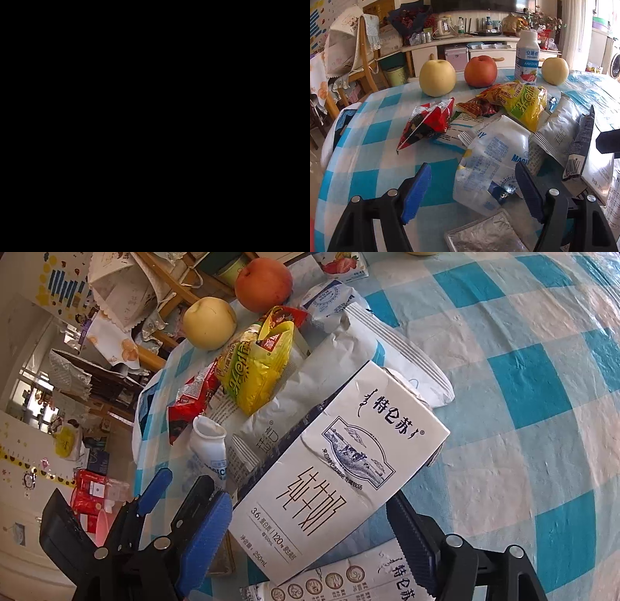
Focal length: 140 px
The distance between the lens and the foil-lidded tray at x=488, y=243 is 8.9 cm.
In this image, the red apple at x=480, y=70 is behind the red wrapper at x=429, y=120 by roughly 11.5 cm.
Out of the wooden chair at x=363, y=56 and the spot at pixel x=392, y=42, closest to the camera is the wooden chair at x=363, y=56.
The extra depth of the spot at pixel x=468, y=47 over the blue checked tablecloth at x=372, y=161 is 106.5 cm.
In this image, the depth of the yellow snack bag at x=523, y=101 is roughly 16.3 cm.
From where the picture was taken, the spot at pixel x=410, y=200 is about 6.9 cm away.
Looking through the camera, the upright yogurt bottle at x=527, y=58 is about 25.7 cm away.
